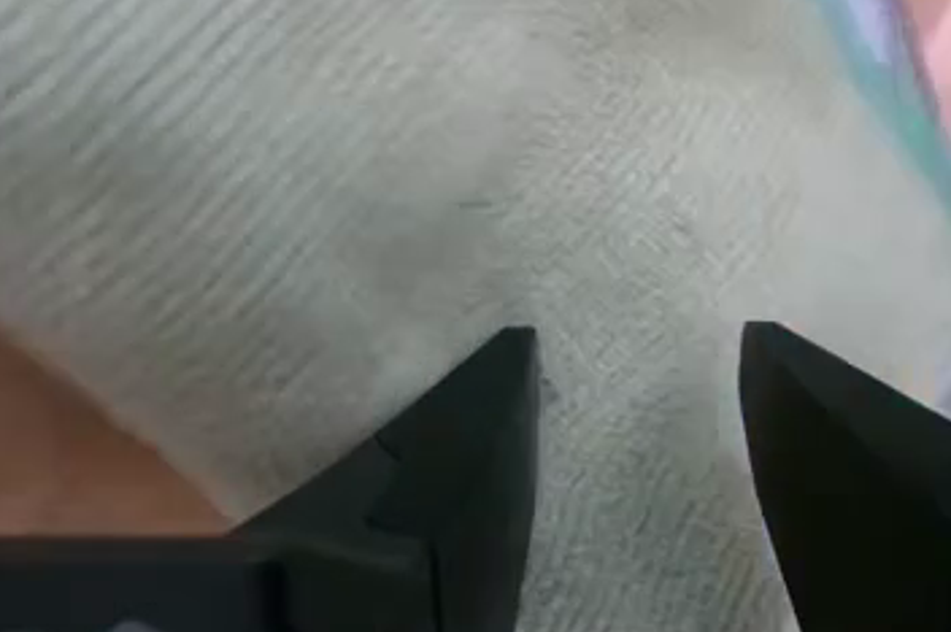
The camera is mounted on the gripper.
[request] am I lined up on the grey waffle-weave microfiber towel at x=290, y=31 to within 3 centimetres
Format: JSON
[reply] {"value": false}
